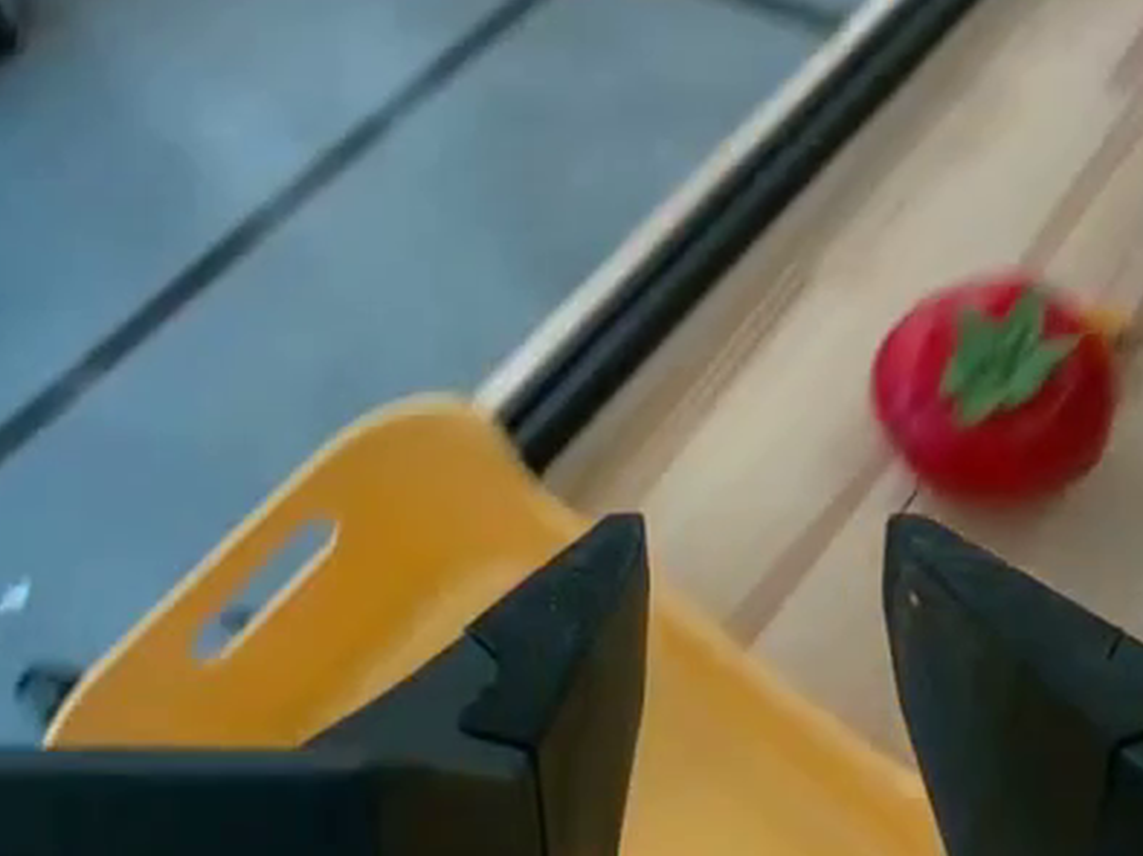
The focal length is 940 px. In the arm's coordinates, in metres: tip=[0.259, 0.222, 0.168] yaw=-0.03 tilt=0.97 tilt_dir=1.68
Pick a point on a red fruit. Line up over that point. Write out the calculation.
Red fruit: pixel (990, 367)
Spot straight below the gripper: (859, 830)
Gap right in the image ≈ 0.049 m
Gap up in the image ≈ 0.105 m
Image right, in the arm's axes = (cos(yaw), sin(yaw)) = (cos(-0.03), sin(-0.03)) = (1.000, -0.030)
Image up, in the arm's axes = (-sin(yaw), cos(yaw)) = (0.030, 1.000)
Move = gap right × image right + gap up × image up = 0.049 × (1.000, -0.030) + 0.105 × (0.030, 1.000) = (0.052, 0.104) m
Goal = tip + move = (0.259, 0.222) + (0.052, 0.104) = (0.311, 0.326) m
Length of the move = √(0.052² + 0.104²) = 0.116 m
Already lined up (within 0.02 m)? 0.116 ≥ 0.02, so no
